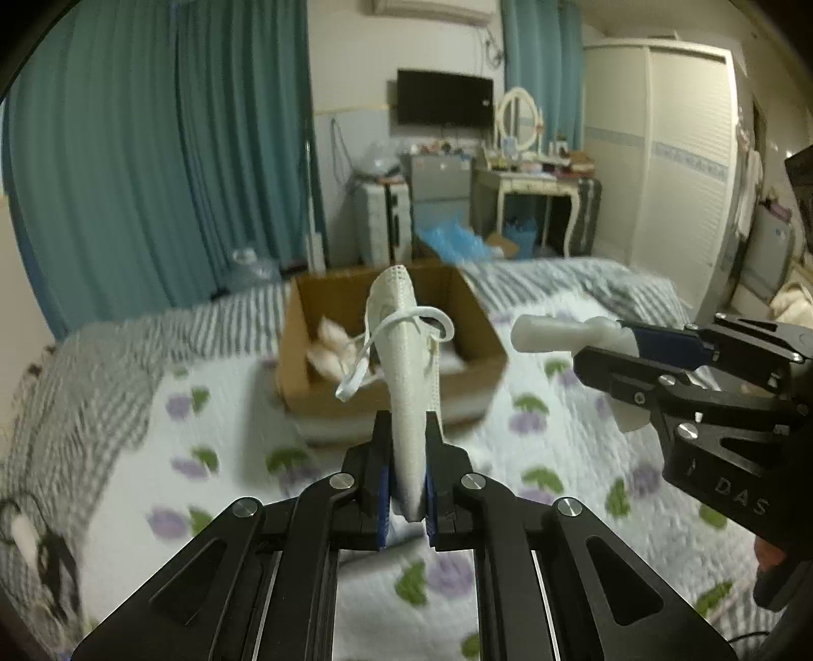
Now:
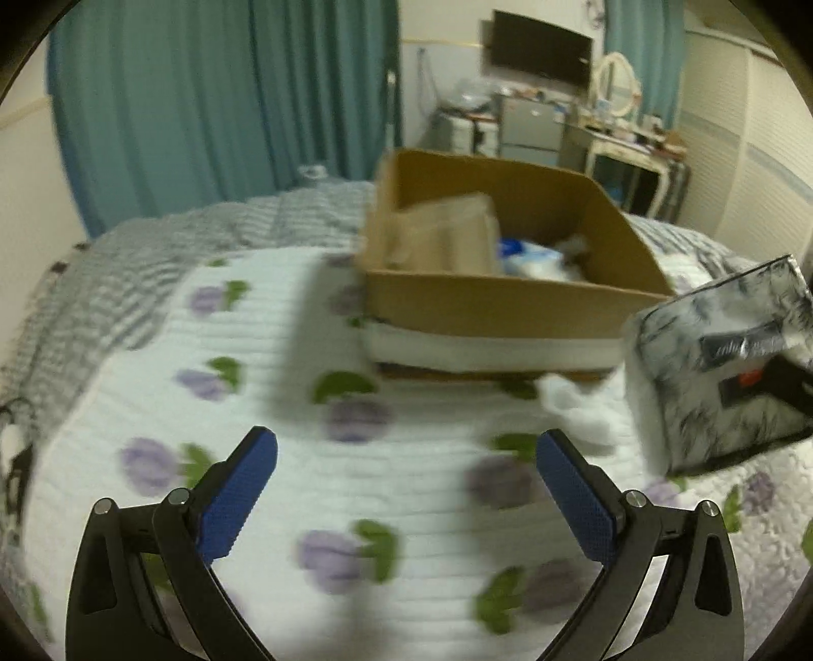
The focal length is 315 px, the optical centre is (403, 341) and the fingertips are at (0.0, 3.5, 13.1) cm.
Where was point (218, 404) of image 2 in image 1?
[204, 479]
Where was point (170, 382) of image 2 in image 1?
[167, 468]
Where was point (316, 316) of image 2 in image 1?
[261, 409]
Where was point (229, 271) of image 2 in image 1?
[190, 379]
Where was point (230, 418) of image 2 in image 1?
[214, 487]
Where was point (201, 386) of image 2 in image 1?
[189, 469]
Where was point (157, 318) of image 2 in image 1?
[145, 422]
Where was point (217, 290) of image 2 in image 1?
[184, 396]
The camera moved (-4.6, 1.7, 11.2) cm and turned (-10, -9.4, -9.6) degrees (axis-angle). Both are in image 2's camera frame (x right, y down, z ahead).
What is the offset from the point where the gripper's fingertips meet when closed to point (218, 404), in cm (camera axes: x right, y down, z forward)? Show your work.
In image 1: (204, 479)
Lens distortion: too large to triangulate
Estimated depth ≈ 20.0 cm
Right of the camera ≈ -13.7 cm
Down from the camera ≈ 4.6 cm
Offset = (right, down, depth) - fingertips = (-13.7, 4.6, 20.0) - (0.0, 3.5, 13.1) = (-13.7, 1.1, 6.9) cm
Between the fingers? no
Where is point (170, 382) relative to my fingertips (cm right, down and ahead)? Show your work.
In image 1: (167, 468)
Lens distortion: too large to triangulate
Estimated depth ≈ 18.9 cm
Right of the camera ≈ -17.7 cm
Down from the camera ≈ 3.0 cm
Offset = (right, down, depth) - fingertips = (-17.7, 3.0, 18.9) - (0.0, 3.5, 13.1) = (-17.7, -0.5, 5.8) cm
Between the fingers? no
